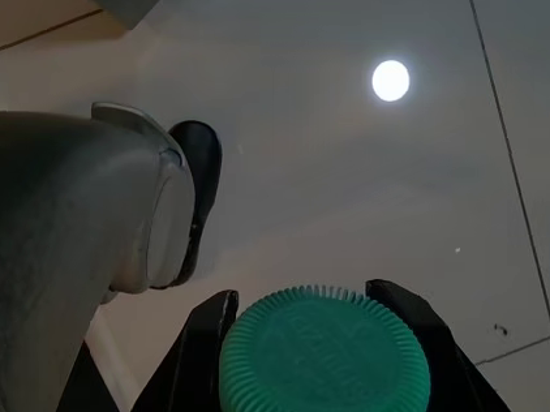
[INFO] the green ribbed cap at pixel (323, 390) z-depth: 0.07 meters
[INFO] the spot at pixel (438, 219) observed depth: 0.65 meters
[INFO] the white tiled floor at pixel (361, 191) depth: 0.64 meters
[INFO] the spot at pixel (252, 4) camera distance: 0.59 meters
